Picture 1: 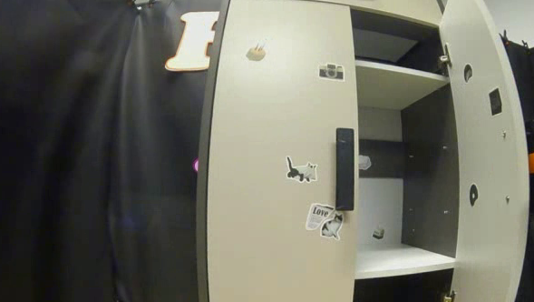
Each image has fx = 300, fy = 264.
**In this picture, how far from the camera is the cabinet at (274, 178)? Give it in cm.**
45.8 centimeters

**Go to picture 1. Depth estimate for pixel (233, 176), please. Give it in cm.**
45.5 centimeters

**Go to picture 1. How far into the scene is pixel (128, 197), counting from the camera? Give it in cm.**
85.0 centimeters

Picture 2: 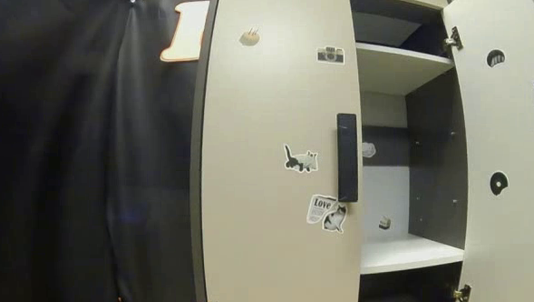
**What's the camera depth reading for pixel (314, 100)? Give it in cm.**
44.7 centimeters

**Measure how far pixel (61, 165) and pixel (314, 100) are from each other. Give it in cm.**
62.8 centimeters

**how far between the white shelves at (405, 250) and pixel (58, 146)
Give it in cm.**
86.2 centimeters

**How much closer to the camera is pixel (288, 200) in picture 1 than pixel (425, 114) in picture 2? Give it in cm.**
19.1 centimeters

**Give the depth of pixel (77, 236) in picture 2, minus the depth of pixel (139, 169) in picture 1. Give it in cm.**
-23.3 centimeters

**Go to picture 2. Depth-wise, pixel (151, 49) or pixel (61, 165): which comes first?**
pixel (61, 165)

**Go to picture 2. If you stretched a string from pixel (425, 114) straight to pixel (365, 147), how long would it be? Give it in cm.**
19.3 centimeters

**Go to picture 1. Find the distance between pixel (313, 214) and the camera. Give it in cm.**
45.3 centimeters

